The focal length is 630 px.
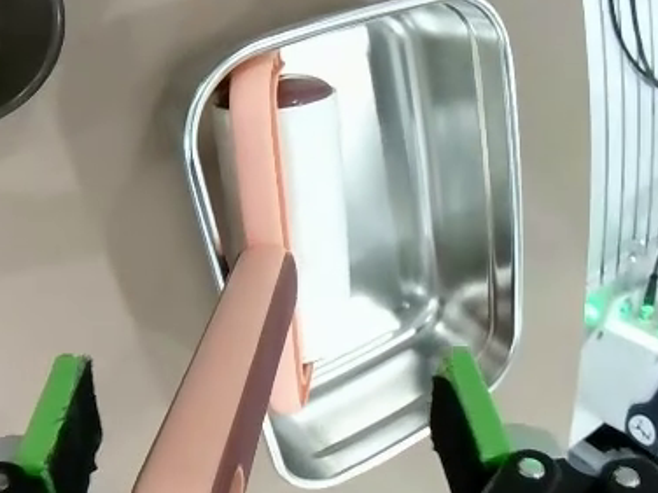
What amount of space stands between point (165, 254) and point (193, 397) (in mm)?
122

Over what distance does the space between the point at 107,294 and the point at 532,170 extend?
0.23 meters

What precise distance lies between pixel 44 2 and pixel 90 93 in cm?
4.6

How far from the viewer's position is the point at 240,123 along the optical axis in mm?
179

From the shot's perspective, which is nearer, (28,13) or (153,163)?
(28,13)

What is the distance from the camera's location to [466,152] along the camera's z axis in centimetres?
26.0

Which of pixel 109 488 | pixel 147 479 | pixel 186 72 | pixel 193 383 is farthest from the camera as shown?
pixel 109 488

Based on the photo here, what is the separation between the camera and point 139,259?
0.785 ft

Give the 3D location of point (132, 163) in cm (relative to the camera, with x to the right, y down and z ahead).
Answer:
(-7.2, -3.0, 22.4)

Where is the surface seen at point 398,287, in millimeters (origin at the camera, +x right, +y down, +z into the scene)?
(34, 20, 311)

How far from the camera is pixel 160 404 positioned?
0.881 ft

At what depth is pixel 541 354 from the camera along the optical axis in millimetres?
403

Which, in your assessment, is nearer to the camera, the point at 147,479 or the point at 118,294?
the point at 147,479

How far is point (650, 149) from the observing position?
645mm

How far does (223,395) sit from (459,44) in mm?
164

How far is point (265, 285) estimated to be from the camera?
17.5cm

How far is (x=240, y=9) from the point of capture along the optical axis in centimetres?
22.3

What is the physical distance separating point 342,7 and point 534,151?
0.14 m

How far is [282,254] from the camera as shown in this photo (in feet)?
0.63

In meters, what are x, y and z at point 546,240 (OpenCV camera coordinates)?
(0.129, -0.002, 0.362)

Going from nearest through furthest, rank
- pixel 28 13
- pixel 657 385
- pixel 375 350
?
pixel 28 13
pixel 375 350
pixel 657 385

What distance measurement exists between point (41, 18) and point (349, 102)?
5.18 inches
